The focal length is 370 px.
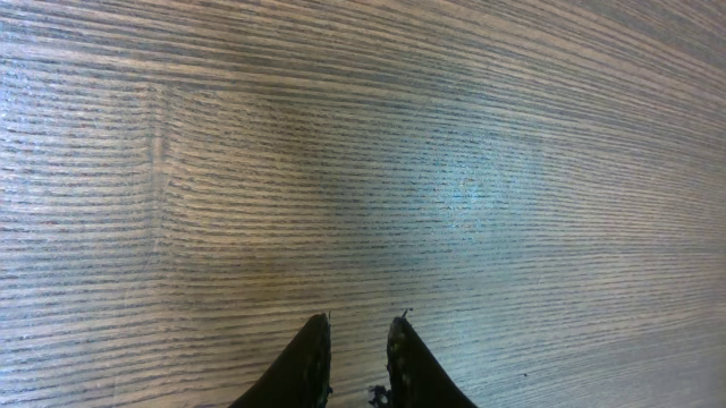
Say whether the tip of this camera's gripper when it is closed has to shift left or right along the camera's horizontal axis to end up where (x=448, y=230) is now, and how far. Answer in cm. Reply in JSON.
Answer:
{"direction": "right", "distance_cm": 3.2}

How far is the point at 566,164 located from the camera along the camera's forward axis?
0.156 m

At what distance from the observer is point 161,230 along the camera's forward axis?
0.096 metres

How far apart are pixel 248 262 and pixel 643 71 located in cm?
18.7

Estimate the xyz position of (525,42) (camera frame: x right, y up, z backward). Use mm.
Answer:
(59, 59, -133)

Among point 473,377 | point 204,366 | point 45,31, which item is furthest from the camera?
point 473,377

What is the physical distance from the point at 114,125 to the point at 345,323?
89 millimetres

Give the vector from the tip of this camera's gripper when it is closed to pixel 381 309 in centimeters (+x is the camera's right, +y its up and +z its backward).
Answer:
(0.7, -0.4, -3.6)

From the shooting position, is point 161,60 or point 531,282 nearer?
point 161,60

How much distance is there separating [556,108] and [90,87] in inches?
6.04

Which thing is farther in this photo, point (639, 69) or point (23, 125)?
point (639, 69)

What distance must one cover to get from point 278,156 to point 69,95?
0.049 m

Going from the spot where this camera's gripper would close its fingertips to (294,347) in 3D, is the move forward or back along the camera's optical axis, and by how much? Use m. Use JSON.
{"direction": "back", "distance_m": 0.021}

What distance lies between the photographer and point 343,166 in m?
0.113

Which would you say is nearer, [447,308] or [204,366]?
[204,366]

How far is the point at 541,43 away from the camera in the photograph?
0.136 m

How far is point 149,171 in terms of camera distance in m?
0.091

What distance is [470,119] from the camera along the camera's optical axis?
0.426 feet

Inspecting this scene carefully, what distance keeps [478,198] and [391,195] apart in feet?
0.124

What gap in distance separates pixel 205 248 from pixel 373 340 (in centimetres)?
6.8

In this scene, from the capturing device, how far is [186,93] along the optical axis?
9.1 cm

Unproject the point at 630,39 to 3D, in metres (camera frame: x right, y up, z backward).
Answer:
(0.114, 0.071, -0.156)

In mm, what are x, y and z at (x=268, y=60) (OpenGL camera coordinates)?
(-25, 38, -98)

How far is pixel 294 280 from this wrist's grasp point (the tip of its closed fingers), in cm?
3.0

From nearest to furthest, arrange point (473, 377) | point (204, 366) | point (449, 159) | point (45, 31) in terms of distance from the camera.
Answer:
point (45, 31), point (204, 366), point (449, 159), point (473, 377)

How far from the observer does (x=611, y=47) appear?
0.153 metres

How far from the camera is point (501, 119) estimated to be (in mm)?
136
